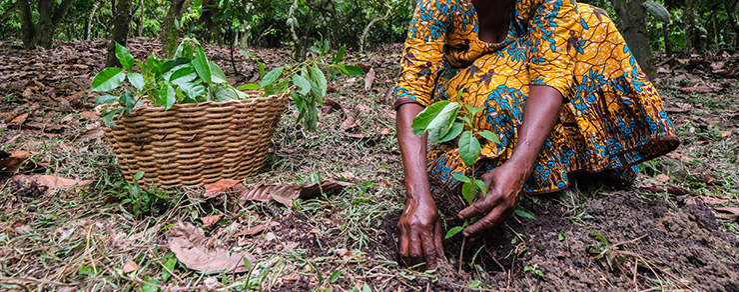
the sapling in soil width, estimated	0.17 meters
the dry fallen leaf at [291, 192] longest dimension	0.32 meters
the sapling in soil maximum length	0.35 meters
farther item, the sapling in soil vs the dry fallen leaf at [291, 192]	the dry fallen leaf
